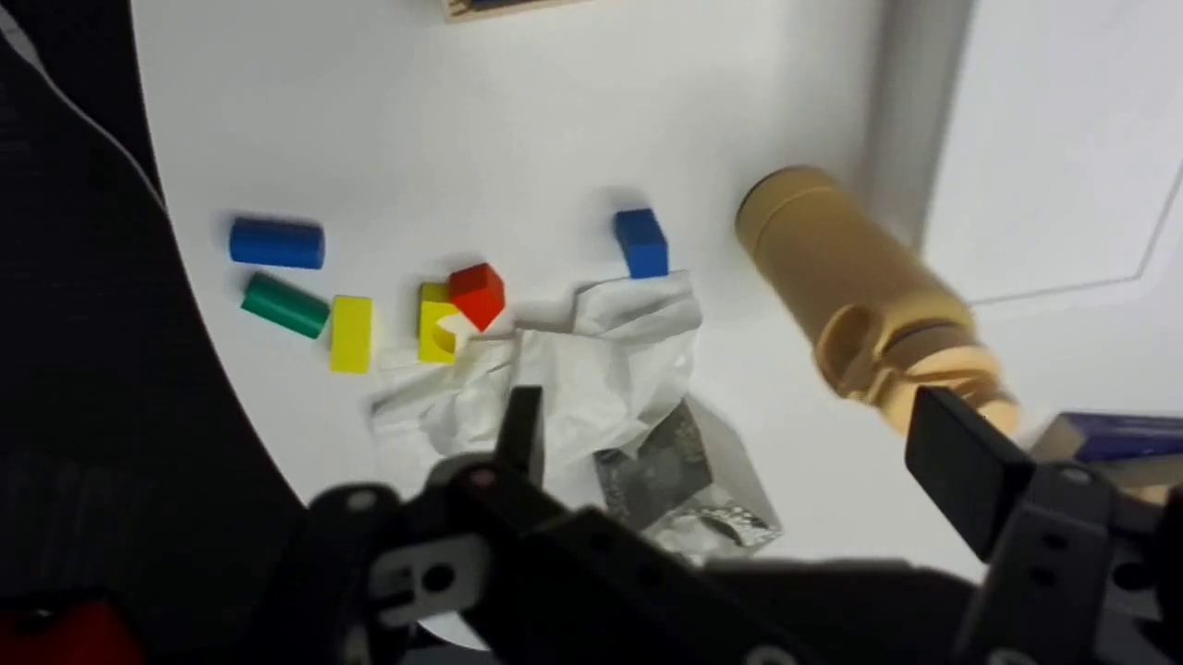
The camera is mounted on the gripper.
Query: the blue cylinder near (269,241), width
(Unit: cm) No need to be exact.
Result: 4 centimetres
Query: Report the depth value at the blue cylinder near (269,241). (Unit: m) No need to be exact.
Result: 0.50 metres
